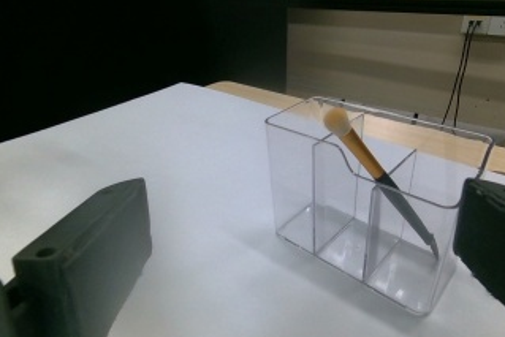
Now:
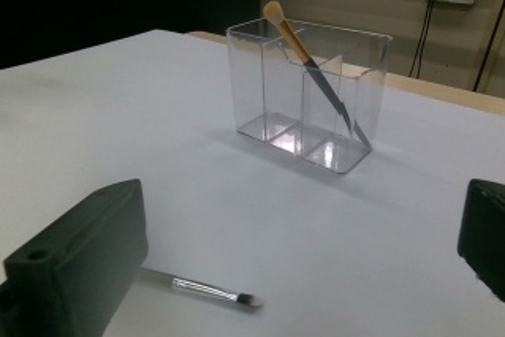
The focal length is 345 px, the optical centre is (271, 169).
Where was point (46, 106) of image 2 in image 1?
[57, 191]
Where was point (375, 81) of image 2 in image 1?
hidden
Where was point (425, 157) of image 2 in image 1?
out of view
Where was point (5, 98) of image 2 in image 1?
[16, 179]
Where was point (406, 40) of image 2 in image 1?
[442, 74]
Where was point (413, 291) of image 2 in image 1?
out of view
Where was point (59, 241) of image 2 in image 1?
on the gripper
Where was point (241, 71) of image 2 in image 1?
[284, 172]
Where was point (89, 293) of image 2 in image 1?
on the gripper
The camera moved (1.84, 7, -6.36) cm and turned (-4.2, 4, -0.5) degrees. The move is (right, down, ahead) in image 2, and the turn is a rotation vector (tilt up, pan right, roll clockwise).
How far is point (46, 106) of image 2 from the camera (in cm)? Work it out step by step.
In image 1: (57, 191)
Lens distortion: small
Corrected for the turn = (57, 191) rotated by (4.2, -4, 0.5) degrees = (22, 164)
Shift in y = 164 - 106 = 58 px
Pixels from centre = 164 - 169 = -5 px
Depth = (focal length * move down - pixels from centre * move ahead) / shift = (345 * 7 - (-5) * (-6.36)) / 58 = (2415 - 31.8) / 58 = 2383.2 / 58 = 41.1 cm
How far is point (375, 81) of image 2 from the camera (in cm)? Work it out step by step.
In image 1: hidden, so can't triangulate
Depth by eye: about 26.2 cm
